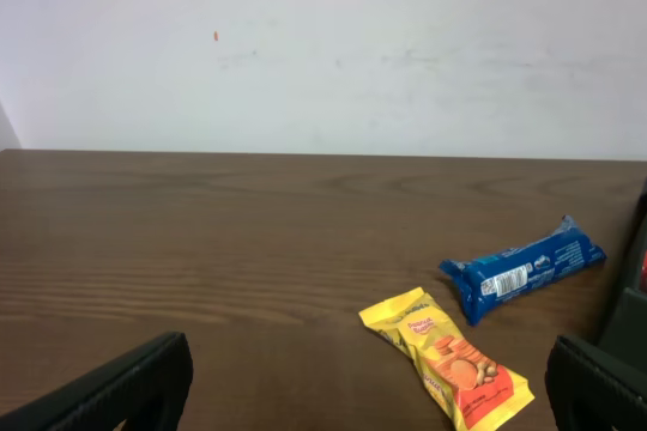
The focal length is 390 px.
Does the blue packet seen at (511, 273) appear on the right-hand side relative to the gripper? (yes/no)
Yes.
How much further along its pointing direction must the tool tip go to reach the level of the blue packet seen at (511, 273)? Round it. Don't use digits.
Nineteen centimetres.
